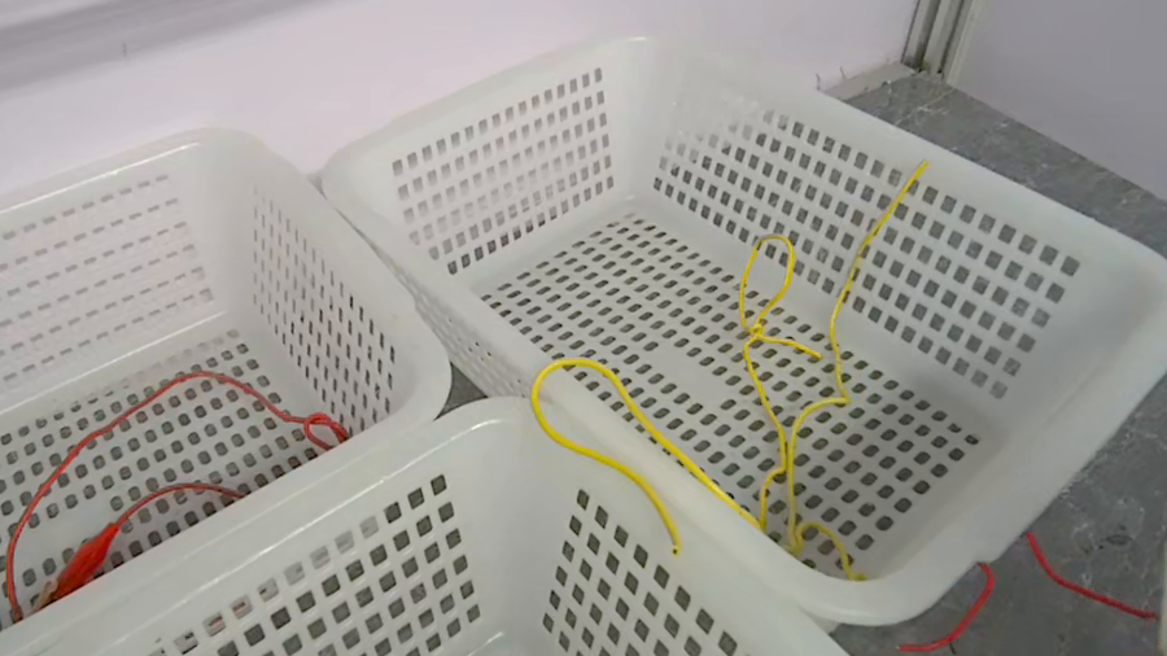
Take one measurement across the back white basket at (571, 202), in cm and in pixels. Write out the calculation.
True size ≈ 35.1 cm
Edges: (433, 104), (1065, 483)
Size in the image = √((1065 - 433)² + (483 - 104)²) = 737 px
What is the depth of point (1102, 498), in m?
0.431
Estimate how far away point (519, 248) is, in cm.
56.1
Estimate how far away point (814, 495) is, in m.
0.431
